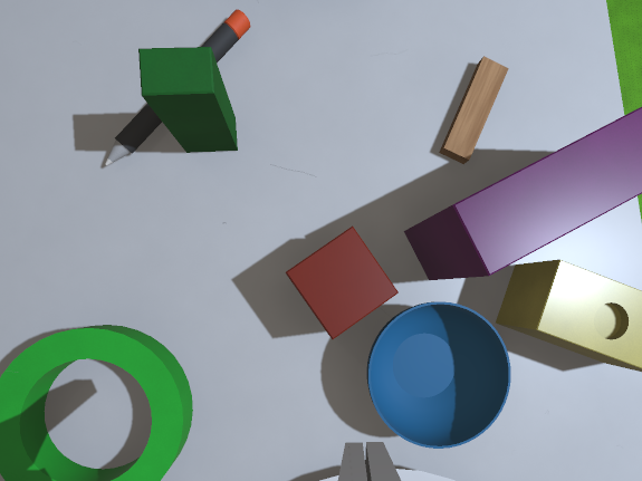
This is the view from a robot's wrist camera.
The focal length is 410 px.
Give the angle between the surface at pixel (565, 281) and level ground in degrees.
0 deg
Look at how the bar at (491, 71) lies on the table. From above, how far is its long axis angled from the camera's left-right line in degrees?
66 deg
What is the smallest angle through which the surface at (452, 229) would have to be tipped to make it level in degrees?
90 deg
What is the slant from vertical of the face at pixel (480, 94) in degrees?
90 deg
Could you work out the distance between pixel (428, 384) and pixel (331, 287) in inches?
4.2 inches
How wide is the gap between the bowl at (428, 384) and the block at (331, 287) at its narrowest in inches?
0.5 inches
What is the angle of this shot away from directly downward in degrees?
8 deg
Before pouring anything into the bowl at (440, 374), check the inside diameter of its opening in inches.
3.4 inches
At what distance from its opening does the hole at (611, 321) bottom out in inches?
0.2 inches
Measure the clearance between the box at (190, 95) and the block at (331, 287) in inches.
3.5 inches
